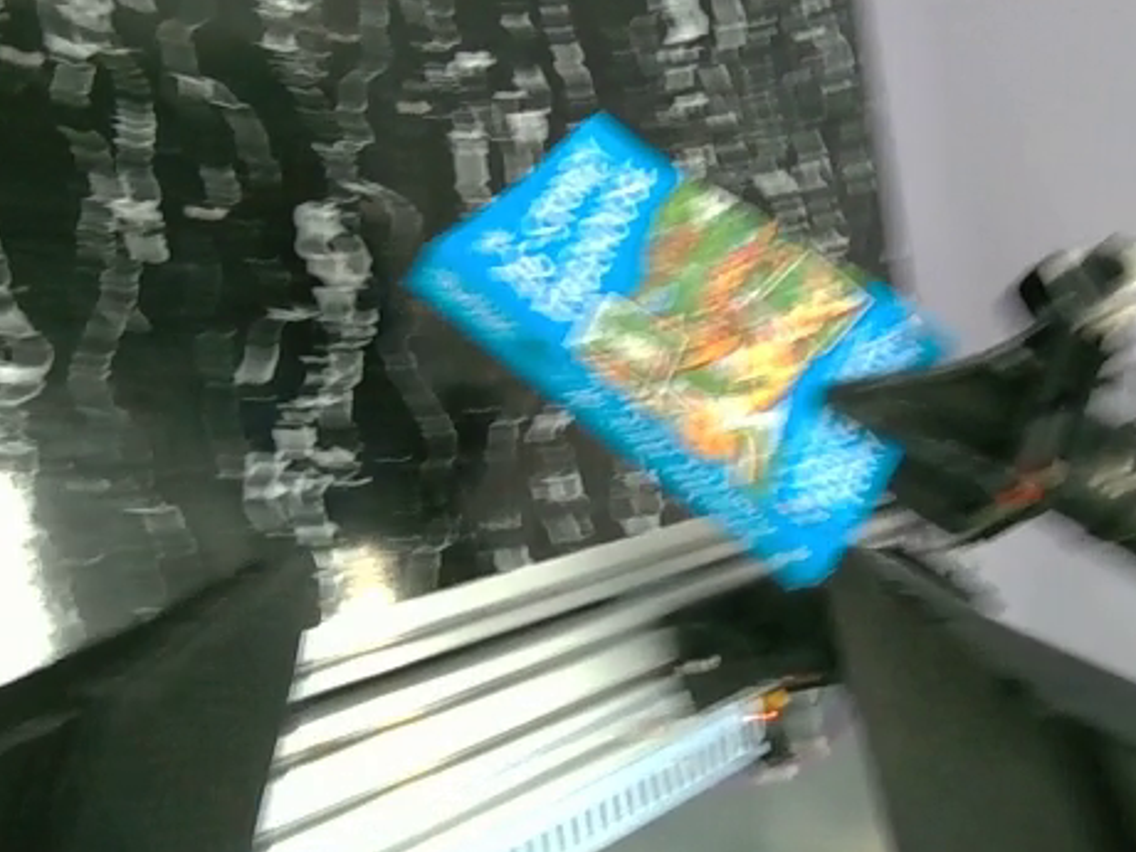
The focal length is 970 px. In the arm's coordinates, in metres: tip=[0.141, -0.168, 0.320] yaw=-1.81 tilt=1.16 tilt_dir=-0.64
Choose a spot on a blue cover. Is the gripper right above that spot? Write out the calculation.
Blue cover: pixel (608, 272)
Where the gripper would land: (52, 569)
Offset right in the picture ≈ 0.161 m
Offset up in the picture ≈ 0.125 m
Picture right, in the arm's axes = (cos(yaw), sin(yaw)) = (cos(-1.81), sin(-1.81)) = (-0.237, -0.972)
Picture up, in the arm's axes = (-sin(yaw), cos(yaw)) = (0.972, -0.237)
Move = offset right × picture right + offset up × picture up = 0.161 × (-0.237, -0.972) + 0.125 × (0.972, -0.237) = (0.083, -0.186) m
Goal = tip + move = (0.141, -0.168) + (0.083, -0.186) = (0.224, -0.354) m
Distance to move = √(0.083² + (-0.186)²) = 0.204 m
Lined up (within 0.02 m)? 0.204 ≥ 0.02, so no
